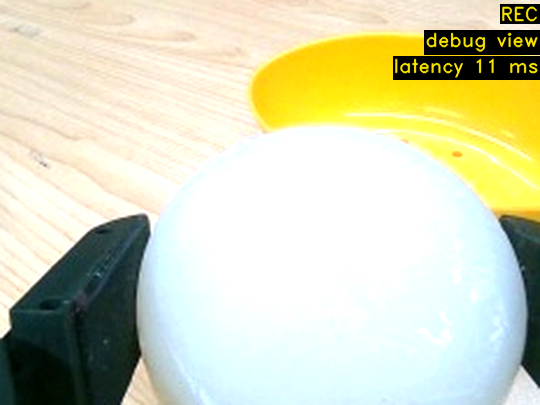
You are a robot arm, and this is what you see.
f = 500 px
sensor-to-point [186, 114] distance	261 millimeters
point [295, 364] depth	73 millimeters
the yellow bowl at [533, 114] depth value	176 millimeters
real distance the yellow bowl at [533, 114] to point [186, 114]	160 millimeters
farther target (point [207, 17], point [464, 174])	point [207, 17]
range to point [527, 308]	88 millimeters
